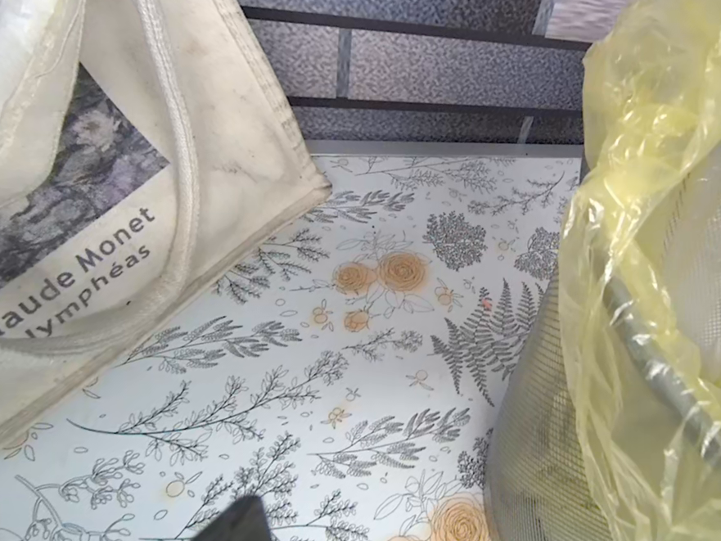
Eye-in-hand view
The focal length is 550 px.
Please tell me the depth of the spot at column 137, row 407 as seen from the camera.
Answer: About 420 mm.
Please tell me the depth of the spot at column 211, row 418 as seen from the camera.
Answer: About 415 mm.
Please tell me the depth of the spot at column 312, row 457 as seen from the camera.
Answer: About 402 mm.
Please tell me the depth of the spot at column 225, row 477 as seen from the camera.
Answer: About 396 mm.
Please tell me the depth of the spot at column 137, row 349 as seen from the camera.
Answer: About 441 mm.
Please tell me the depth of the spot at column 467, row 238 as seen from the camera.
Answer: About 507 mm.
